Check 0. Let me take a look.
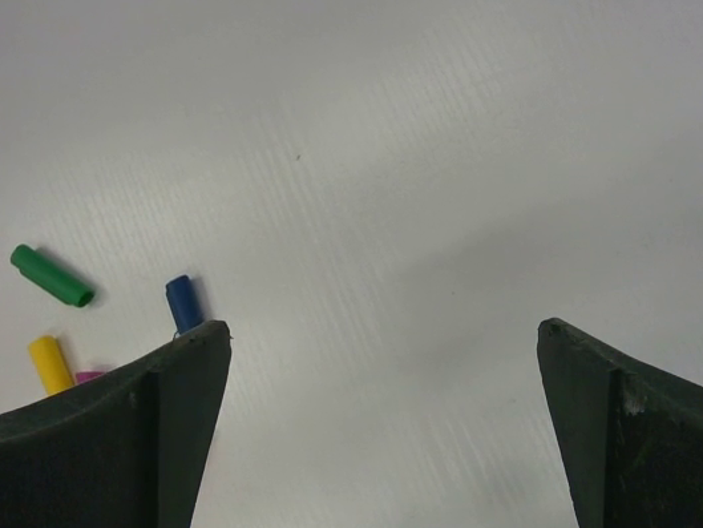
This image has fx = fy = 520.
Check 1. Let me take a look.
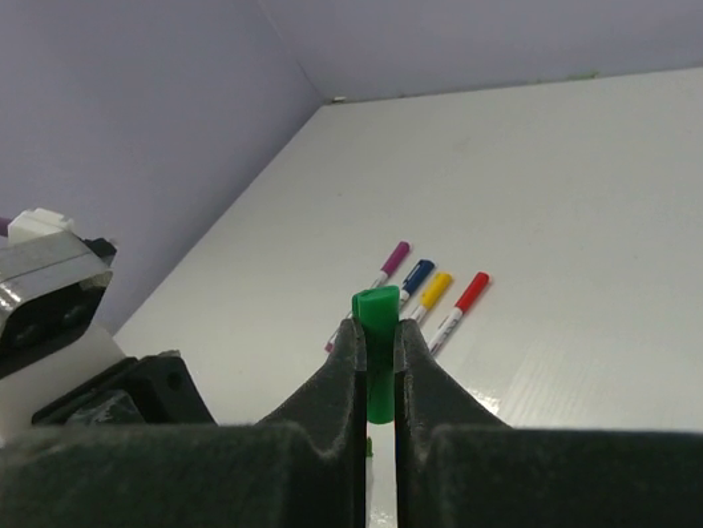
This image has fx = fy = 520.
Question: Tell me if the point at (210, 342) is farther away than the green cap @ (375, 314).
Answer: Yes.

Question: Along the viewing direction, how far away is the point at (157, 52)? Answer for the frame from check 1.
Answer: 78.9 cm.

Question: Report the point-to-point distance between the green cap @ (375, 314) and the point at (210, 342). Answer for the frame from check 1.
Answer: 52.9 cm.

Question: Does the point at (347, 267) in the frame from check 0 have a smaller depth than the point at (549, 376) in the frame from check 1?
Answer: Yes.

